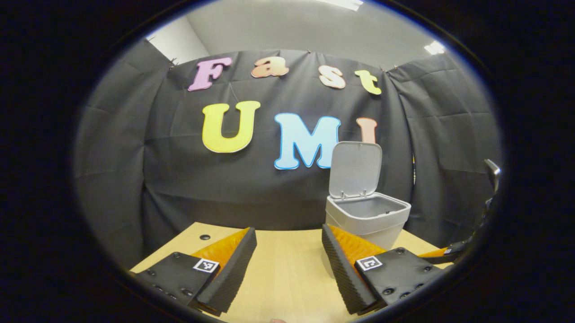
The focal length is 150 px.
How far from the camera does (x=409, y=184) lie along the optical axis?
886 mm

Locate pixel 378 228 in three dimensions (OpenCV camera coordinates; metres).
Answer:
(0.236, 0.179, 0.280)

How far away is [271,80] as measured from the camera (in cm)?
81.4

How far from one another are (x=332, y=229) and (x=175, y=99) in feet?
4.203

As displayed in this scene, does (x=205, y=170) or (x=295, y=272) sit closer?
(x=295, y=272)

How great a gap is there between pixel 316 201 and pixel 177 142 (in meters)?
0.977

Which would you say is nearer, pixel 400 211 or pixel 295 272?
pixel 400 211

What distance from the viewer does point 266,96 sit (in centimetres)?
81.2

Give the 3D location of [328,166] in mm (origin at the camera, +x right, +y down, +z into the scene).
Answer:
(243, -1, 804)

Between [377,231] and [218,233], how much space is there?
2.543ft

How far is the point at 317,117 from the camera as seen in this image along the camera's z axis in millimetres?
841

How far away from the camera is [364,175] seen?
49.4 centimetres

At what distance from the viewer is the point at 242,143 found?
2.539 feet

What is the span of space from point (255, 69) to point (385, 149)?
117.7cm

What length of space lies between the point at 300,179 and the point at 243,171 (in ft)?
1.039

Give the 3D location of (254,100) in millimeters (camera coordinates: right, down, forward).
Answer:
(-204, -478, 805)

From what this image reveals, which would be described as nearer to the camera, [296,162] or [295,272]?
[295,272]

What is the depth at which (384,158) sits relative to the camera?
2.901ft

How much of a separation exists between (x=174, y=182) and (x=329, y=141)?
1029 mm

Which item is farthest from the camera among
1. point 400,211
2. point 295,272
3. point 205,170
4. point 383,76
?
point 383,76

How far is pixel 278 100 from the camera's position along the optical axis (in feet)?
2.686

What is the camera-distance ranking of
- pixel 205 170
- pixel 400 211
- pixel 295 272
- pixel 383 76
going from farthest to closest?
pixel 383 76
pixel 205 170
pixel 295 272
pixel 400 211

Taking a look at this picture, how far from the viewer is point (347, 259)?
7.6cm
